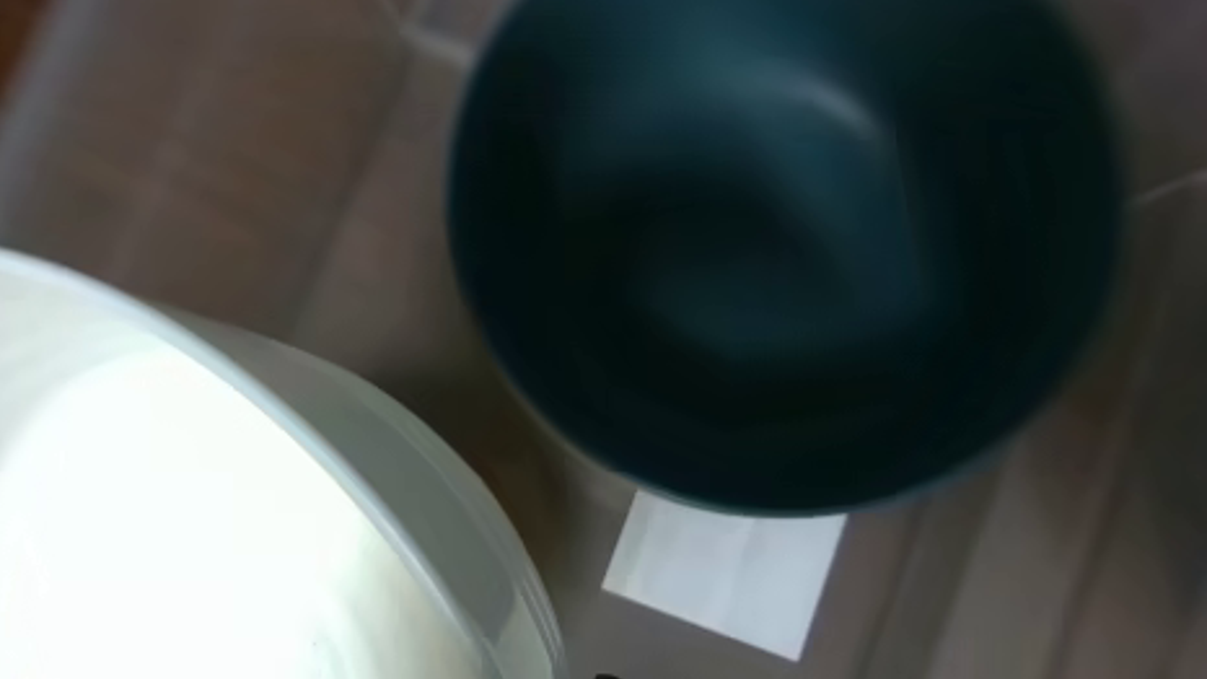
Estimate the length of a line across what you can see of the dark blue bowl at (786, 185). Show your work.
Physical size ≈ 16.7 cm
Edge pixels: (451, 243), (1115, 243)
Size in pixels = 1115 - 451 = 664 px
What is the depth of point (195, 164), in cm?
32.1
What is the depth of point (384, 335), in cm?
30.9
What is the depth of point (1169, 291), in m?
0.30
